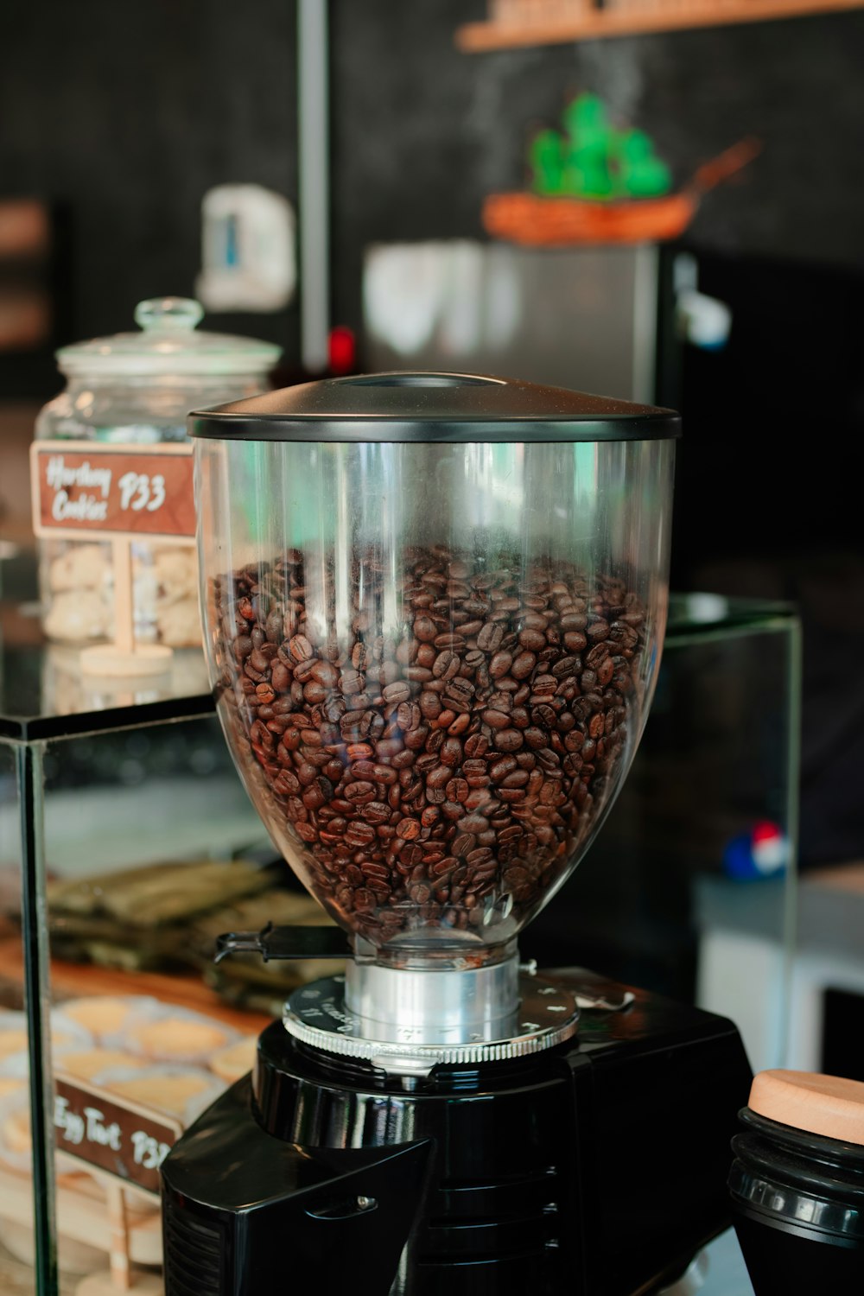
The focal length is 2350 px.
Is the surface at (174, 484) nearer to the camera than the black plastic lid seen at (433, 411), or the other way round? That would be the black plastic lid seen at (433, 411).
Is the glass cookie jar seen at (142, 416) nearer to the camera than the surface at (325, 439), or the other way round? That would be the surface at (325, 439).
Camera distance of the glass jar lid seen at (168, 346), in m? About 1.410 metres from the camera.
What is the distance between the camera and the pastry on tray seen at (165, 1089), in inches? Looks like 51.7 inches.
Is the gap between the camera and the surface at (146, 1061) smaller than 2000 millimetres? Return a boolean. True
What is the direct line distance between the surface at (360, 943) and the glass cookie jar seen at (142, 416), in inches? Somewhere around 15.7 inches.
